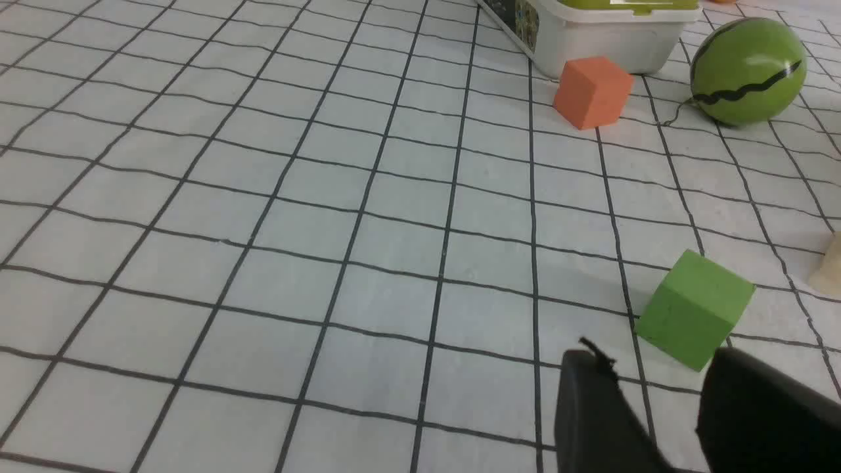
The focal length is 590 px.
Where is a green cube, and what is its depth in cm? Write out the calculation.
Location: (702, 294)
Endpoints: (667, 352), (721, 267)
Span in the image = √((721 - 667)² + (352 - 267)²) = 101 px
Actual span ≈ 4.7 cm
Distance from the camera = focal length × actual span / span in the image = 590 × 4.7 / 101 = 27.5 cm
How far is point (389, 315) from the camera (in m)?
0.27
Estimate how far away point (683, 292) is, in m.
0.26
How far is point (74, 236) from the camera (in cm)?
27.9
